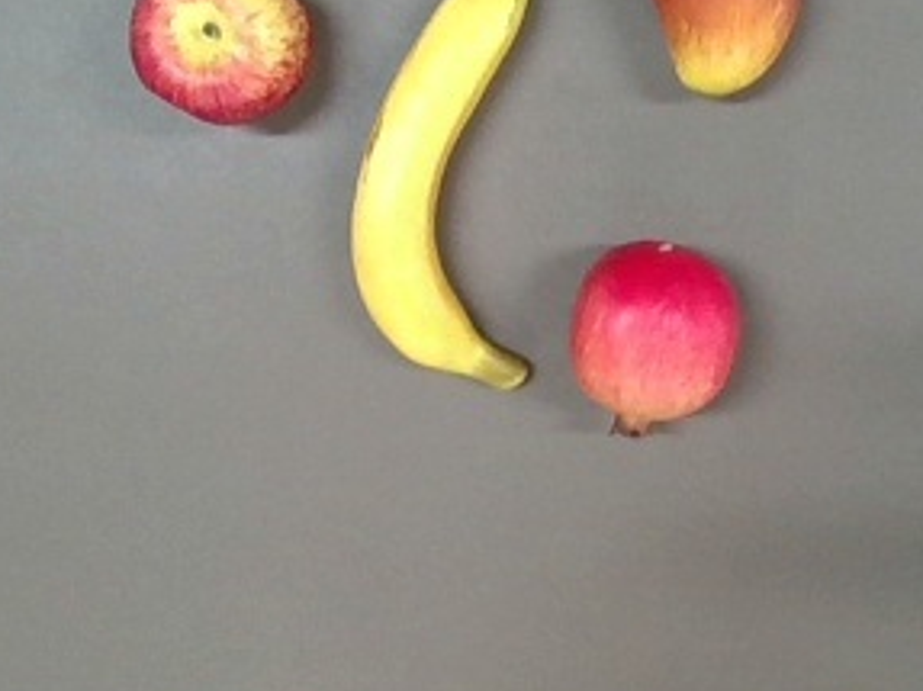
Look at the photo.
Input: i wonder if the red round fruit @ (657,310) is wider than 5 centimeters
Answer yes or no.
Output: yes
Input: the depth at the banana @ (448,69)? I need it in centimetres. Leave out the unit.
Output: 54.0
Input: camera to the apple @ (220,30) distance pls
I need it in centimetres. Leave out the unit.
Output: 51.8
